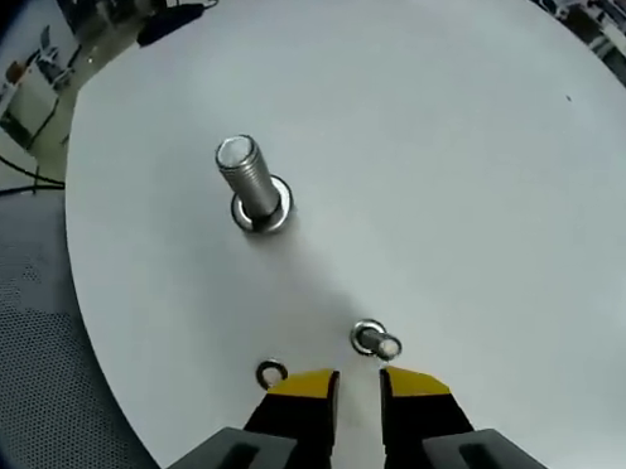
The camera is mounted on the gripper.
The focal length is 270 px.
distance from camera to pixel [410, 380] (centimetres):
8.3
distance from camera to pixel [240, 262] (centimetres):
15.9
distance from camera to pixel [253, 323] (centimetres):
14.7
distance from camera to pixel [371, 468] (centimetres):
11.3
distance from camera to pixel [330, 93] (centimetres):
19.9
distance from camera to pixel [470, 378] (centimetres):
12.6
